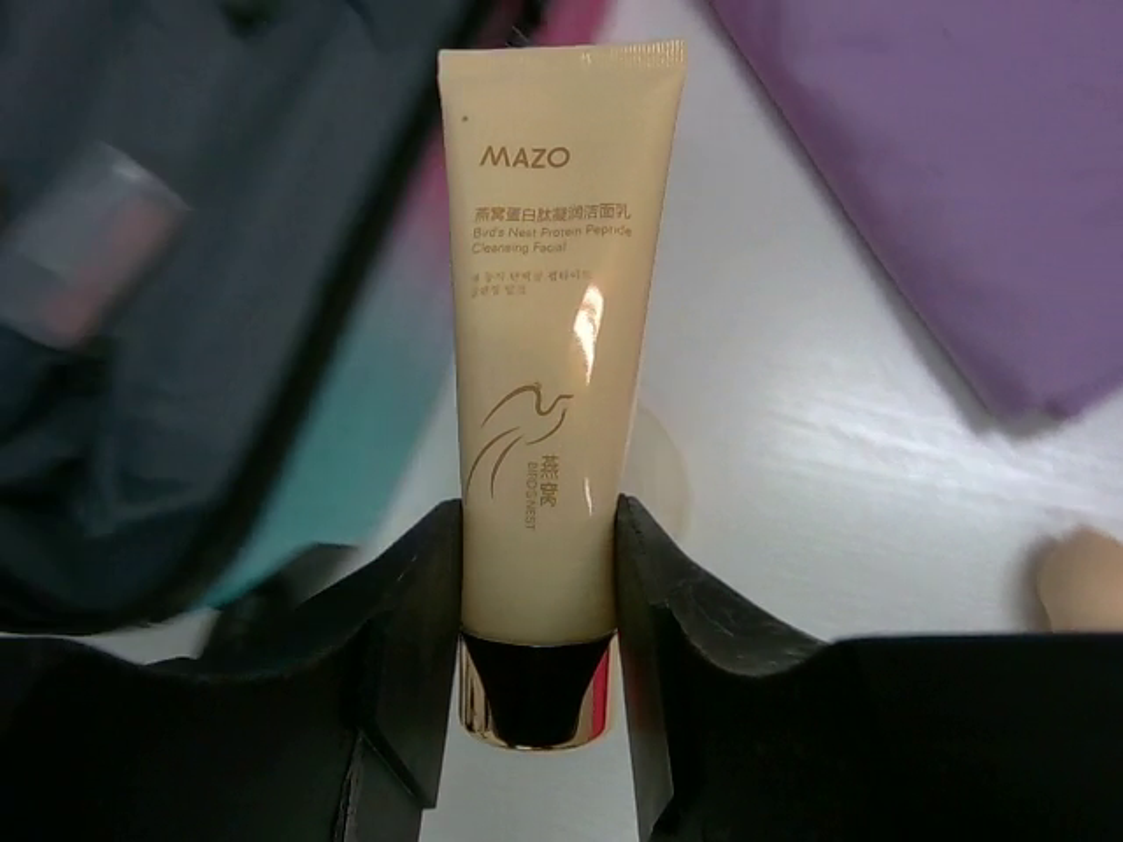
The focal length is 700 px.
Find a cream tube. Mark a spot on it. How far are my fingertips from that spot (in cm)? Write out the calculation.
Where the fingertips would meet: at (540, 516), depth: about 14.9 cm
Cream tube: at (553, 351), depth: about 13.3 cm
Forward = object depth - fingertip depth = 13.3 - 14.9 = -1.6 cm
Right of the fingertips: about 0.3 cm
Down from the fingertips: about -3.3 cm
Total distance = sqrt(forward^2 + right^2 + down^2) = sqrt((-1.6)^2 + 0.3^2 + (-3.3)^2) = 3.7 cm
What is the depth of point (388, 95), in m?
0.355
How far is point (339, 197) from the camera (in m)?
0.350
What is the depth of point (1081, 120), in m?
0.275
